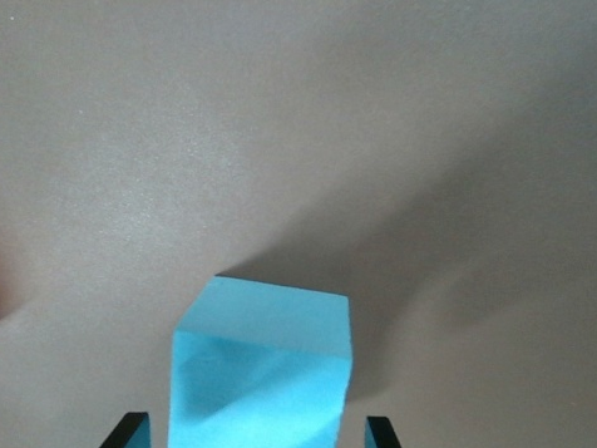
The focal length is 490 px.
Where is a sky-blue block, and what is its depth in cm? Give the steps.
Position in the image: (262, 352)
Edges: (172, 371), (344, 398)
Size in the image = sqrt((344 - 172)**2 + (398 - 371)**2) = 174 px
Physical size ~ 6.0 cm
Depth = focal length * physical size / size in the image = 490 * 6.0 / 174 = 16.9 cm
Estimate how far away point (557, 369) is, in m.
0.217
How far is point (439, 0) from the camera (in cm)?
17.8
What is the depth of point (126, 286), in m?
0.225
